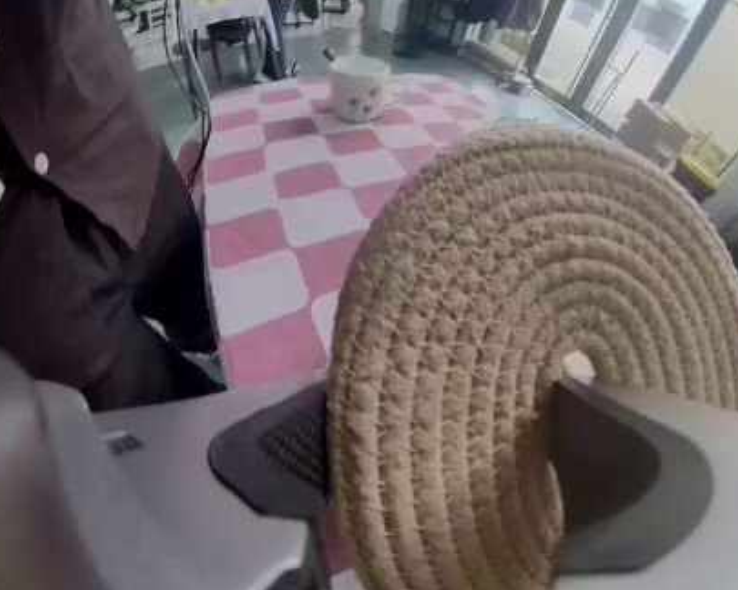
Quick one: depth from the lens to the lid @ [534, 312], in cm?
6.4
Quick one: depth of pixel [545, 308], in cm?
6.3
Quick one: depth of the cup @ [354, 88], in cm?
36.3
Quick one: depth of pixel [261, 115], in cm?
42.6
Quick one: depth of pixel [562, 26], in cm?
163.5
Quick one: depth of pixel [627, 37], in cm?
112.4
